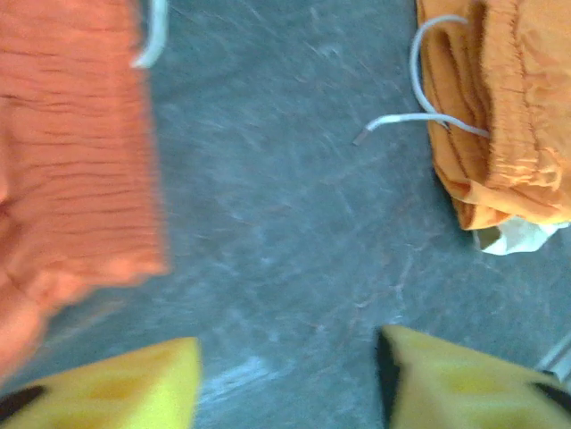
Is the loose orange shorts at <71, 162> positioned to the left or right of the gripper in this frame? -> Left
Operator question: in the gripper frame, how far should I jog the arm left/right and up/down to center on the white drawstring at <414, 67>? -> Right 11.5 centimetres, then up 5.5 centimetres
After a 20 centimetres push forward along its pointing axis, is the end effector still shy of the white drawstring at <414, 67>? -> Yes
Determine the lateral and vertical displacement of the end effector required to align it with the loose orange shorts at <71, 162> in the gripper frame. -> Left 9.5 centimetres, then up 2.6 centimetres
